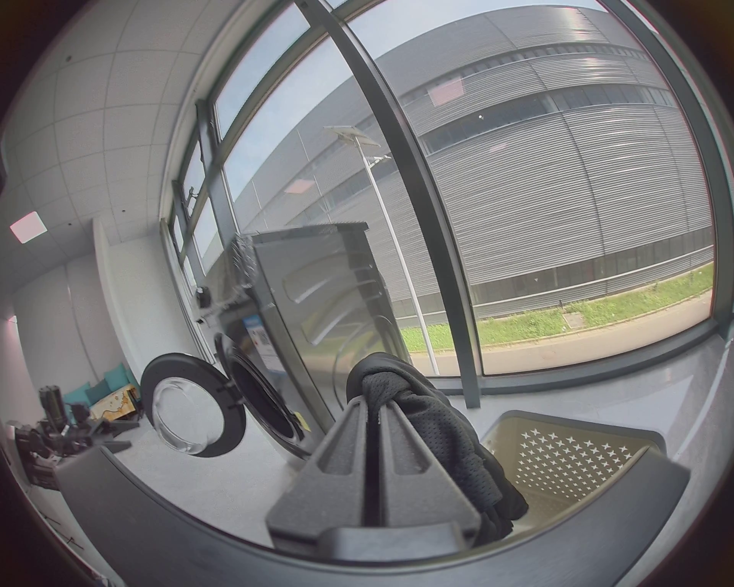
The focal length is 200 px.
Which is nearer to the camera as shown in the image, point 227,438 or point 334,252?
point 334,252

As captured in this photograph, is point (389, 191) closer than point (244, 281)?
No

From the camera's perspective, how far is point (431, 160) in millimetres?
623

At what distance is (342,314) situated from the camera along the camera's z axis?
424 mm

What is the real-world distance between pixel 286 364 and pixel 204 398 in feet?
1.834

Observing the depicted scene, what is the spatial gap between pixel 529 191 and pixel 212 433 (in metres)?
1.372

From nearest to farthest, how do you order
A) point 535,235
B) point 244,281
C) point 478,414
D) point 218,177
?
point 244,281 → point 535,235 → point 478,414 → point 218,177

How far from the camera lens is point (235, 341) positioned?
39.2 cm

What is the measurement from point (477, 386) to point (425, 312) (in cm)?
37.8

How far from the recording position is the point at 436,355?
917 mm

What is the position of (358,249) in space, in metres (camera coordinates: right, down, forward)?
(-0.024, -0.115, 0.526)

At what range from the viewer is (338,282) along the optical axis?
435 mm

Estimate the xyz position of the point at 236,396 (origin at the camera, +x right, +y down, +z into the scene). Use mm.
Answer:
(-476, 379, 589)

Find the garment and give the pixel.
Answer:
(429, 427)

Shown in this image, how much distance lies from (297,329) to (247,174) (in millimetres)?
1526

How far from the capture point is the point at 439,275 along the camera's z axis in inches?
25.10

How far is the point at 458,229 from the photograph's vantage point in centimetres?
66.9

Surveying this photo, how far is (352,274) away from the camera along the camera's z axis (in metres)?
0.480
